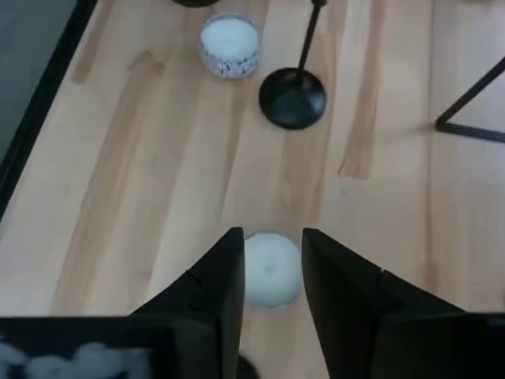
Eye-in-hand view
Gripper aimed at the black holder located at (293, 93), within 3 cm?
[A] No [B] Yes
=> [A]
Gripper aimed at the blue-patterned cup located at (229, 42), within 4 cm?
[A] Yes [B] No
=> [B]
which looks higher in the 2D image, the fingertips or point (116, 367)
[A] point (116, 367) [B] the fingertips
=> [B]
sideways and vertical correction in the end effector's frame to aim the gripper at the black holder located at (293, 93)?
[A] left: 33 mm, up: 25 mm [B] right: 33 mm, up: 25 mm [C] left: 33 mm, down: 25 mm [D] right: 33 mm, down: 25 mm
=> [B]
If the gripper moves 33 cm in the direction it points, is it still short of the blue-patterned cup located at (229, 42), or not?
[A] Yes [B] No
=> [B]
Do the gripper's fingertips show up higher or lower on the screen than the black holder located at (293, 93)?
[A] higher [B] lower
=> [B]
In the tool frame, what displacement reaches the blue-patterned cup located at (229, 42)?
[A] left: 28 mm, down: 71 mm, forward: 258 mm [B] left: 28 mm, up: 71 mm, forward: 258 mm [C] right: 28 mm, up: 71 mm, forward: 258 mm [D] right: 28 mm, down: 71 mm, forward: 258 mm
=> [B]
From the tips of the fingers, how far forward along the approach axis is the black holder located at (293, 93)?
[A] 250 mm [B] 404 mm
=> [A]
